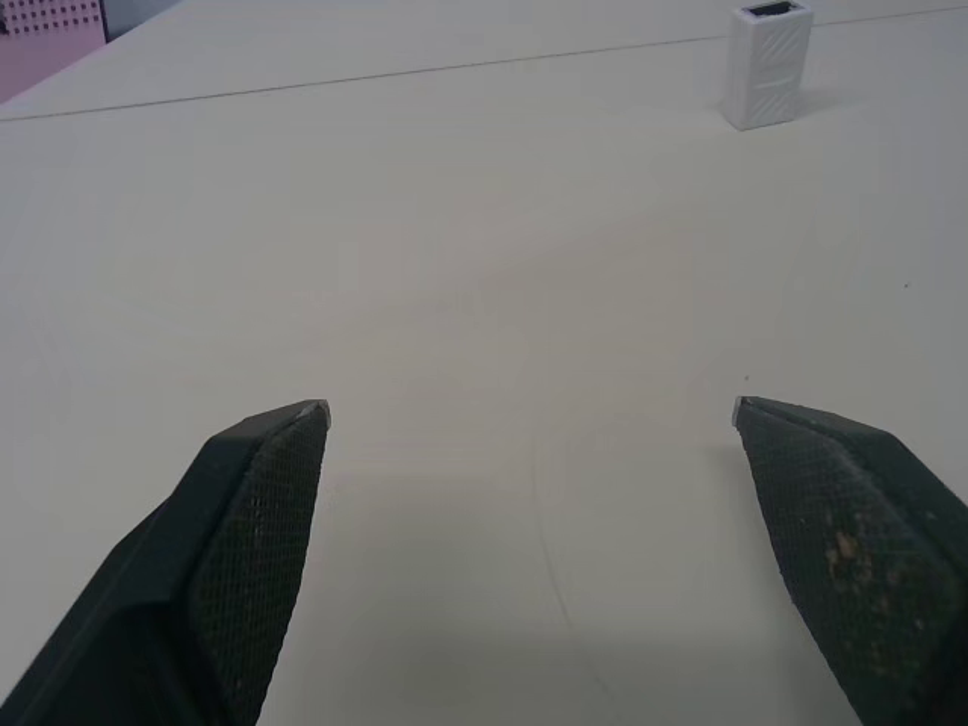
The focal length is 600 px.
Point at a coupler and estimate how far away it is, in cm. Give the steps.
Location: (769, 62)
Edge pixels: (726, 60), (802, 71)
Size in pixels = √((802 − 726)² + (71 − 60)²) = 77 px
Actual size ≈ 2.6 cm
Depth = focal length × actual size / size in pixels = 600 × 2.6 / 77 = 20.3 cm
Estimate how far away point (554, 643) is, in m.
0.099
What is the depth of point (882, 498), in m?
0.065
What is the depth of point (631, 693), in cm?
9.1
